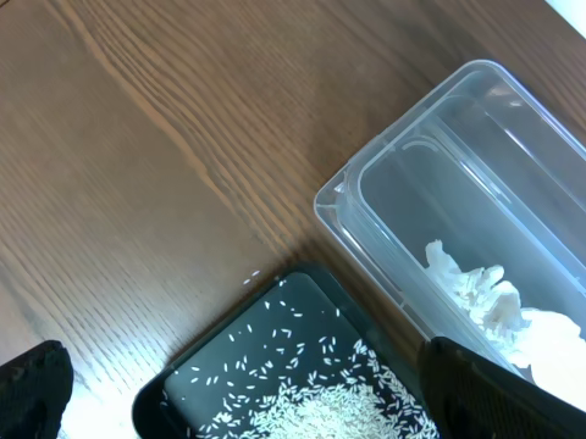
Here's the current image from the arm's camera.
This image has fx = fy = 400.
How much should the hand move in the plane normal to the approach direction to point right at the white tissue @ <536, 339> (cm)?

22.4 centimetres to the right; 14.0 centimetres down

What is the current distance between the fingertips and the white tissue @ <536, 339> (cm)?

30.8 centimetres

